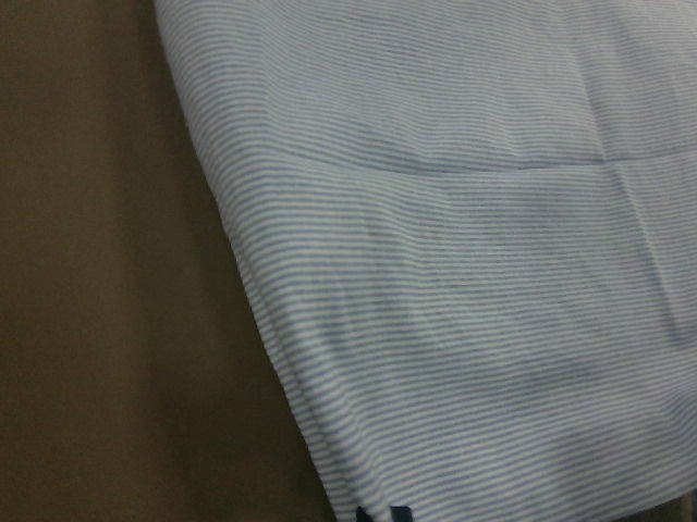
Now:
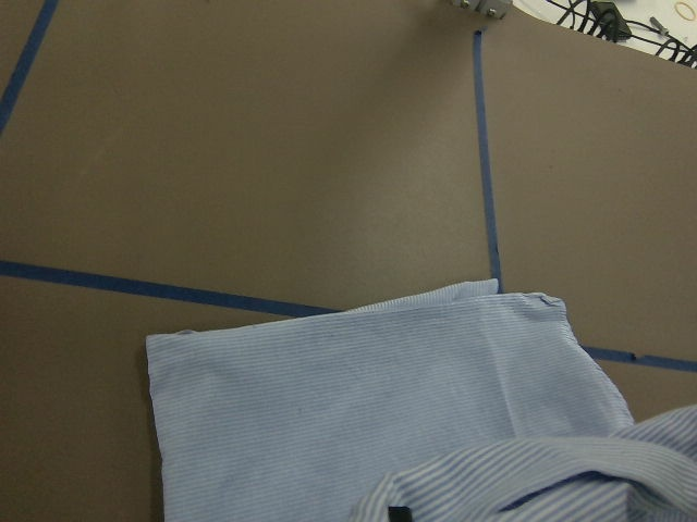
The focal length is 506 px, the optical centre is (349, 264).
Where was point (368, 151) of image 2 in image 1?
out of view
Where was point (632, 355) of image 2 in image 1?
out of view
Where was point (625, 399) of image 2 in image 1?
out of view
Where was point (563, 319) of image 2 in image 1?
out of view
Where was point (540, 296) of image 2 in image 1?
out of view
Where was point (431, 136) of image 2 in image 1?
out of view
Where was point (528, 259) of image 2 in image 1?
out of view
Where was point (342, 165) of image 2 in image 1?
out of view
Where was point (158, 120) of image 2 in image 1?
out of view
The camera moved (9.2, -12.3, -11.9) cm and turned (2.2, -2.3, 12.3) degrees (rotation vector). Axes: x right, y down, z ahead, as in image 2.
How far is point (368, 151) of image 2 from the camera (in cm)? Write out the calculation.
In image 1: out of view, so can't triangulate
Estimated depth: about 45.1 cm
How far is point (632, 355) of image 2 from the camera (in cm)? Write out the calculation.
In image 1: out of view, so can't triangulate
Estimated depth: about 43.8 cm
